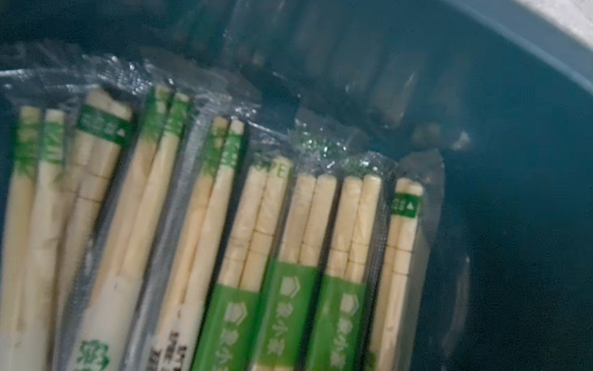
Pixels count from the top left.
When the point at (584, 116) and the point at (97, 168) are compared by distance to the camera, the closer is the point at (584, 116).
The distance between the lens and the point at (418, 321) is 9.6 cm.
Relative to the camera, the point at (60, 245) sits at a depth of 9.6 cm.
